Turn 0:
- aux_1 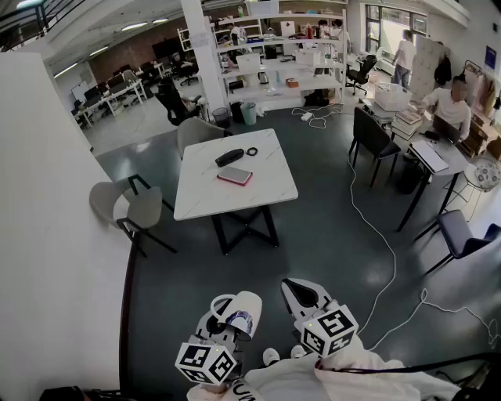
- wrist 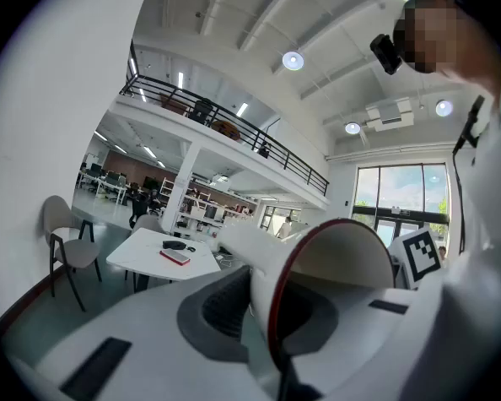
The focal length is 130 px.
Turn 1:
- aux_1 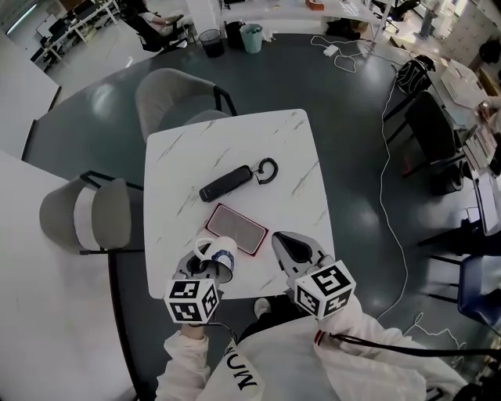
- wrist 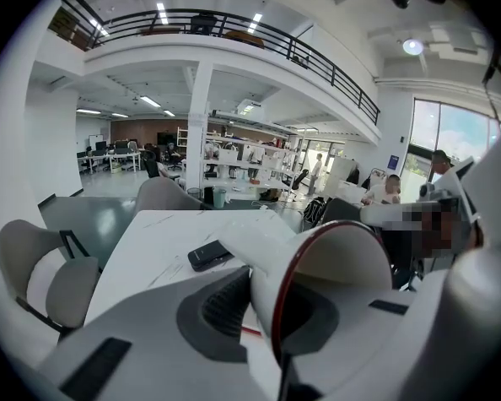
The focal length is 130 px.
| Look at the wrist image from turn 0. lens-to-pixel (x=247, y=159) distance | 3.28 meters |
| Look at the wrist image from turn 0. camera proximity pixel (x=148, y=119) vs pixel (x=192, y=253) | pixel (x=192, y=253) |
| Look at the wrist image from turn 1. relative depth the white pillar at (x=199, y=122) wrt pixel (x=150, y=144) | -3.19 meters |
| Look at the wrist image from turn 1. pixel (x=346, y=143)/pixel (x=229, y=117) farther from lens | pixel (x=346, y=143) |
